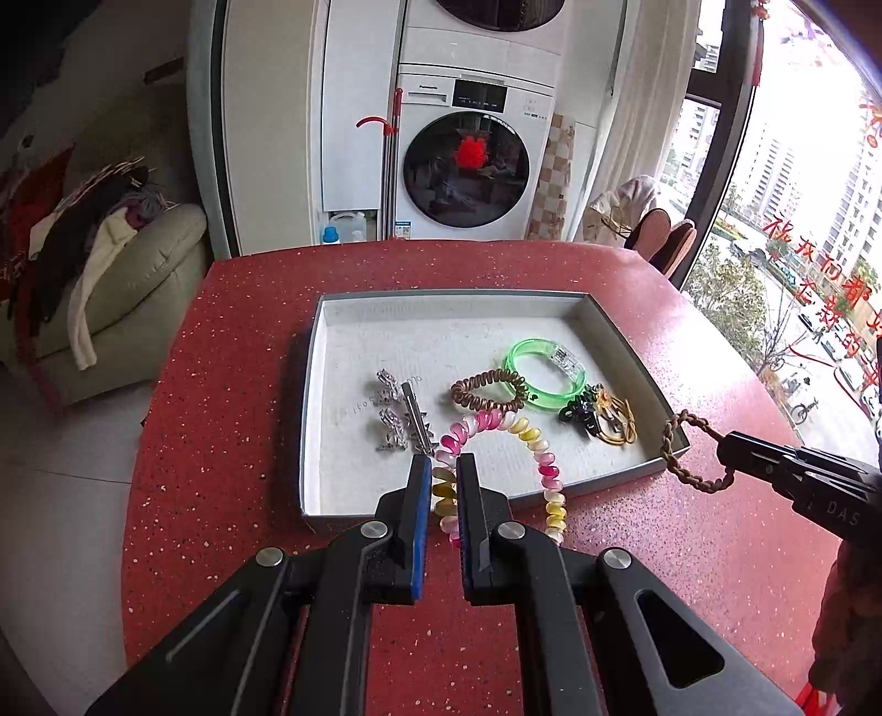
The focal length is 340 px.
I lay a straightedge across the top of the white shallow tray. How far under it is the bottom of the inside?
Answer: roughly 2.9 centimetres
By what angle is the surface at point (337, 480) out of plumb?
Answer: roughly 89 deg
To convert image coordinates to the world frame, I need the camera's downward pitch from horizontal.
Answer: roughly 44 deg
